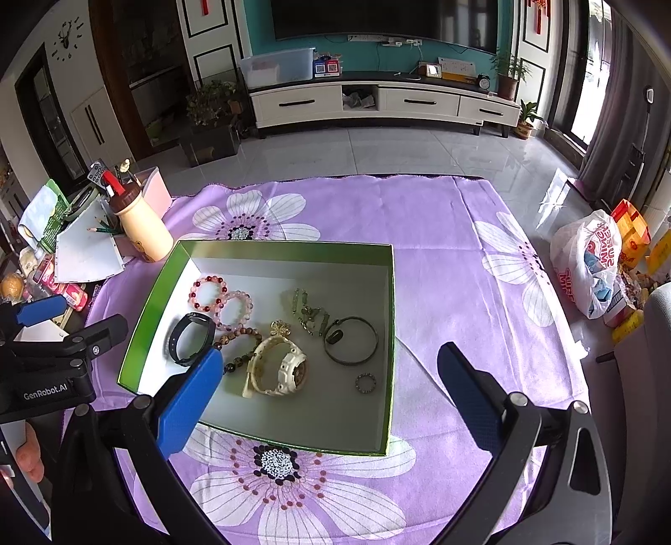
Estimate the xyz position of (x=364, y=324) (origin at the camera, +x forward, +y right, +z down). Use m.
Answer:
(0.293, 0.038, 0.060)

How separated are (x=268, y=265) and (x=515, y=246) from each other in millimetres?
389

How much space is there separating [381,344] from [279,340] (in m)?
0.112

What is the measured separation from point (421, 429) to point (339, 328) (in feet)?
0.482

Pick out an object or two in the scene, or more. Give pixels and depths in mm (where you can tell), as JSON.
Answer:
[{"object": "chain", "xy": [310, 312]}, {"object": "brown bead bracelet", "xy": [241, 346]}, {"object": "dark bangle", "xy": [351, 340]}, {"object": "small ring", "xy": [366, 384]}, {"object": "gold brooch", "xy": [280, 327], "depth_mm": 286}, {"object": "green box", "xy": [151, 306], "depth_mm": 253}]

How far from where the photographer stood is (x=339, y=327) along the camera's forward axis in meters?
0.293

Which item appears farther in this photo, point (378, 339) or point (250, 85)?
point (250, 85)

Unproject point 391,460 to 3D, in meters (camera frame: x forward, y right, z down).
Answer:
(0.200, 0.059, 0.186)

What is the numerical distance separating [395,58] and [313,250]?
1964 mm

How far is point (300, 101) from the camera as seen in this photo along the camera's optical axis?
1419 millimetres

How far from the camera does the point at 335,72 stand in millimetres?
1342

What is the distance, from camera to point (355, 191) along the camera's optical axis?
0.452 m

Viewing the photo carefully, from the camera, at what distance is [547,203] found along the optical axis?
113.3 cm

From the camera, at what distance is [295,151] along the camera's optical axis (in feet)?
4.853

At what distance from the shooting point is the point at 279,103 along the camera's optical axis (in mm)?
1413

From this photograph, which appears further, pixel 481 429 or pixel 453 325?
pixel 453 325

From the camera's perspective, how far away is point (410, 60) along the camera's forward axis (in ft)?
4.534

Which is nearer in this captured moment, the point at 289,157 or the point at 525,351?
the point at 525,351
